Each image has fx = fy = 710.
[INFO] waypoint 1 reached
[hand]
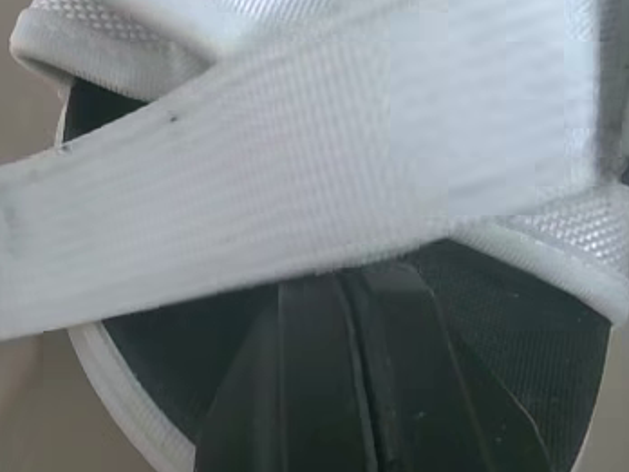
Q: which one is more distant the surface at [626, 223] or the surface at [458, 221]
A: surface at [626, 223]
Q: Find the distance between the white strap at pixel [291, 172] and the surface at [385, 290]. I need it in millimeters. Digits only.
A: 19
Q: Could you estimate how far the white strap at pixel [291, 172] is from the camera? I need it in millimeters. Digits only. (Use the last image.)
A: 85
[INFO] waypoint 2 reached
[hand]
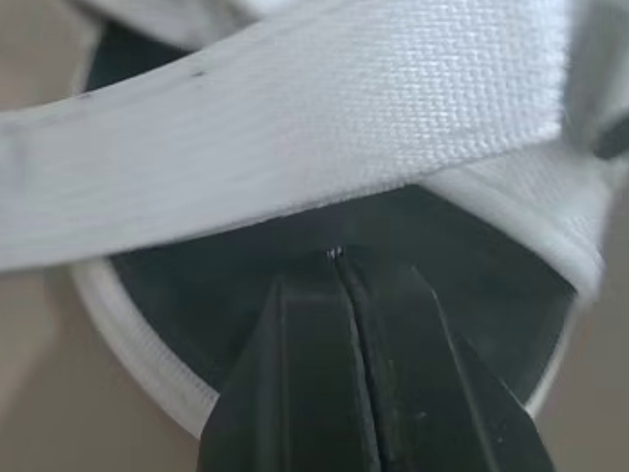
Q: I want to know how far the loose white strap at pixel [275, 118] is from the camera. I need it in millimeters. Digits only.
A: 94
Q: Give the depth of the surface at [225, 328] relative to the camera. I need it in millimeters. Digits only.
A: 95
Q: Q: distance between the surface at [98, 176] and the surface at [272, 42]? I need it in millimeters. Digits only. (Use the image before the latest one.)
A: 30
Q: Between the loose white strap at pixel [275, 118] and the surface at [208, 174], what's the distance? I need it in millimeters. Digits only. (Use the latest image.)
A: 12
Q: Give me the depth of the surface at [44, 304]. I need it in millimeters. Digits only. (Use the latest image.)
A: 111
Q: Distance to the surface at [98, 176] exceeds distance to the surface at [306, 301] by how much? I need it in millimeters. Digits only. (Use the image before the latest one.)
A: 22
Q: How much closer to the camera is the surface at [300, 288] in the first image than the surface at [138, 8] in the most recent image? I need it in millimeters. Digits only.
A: 32
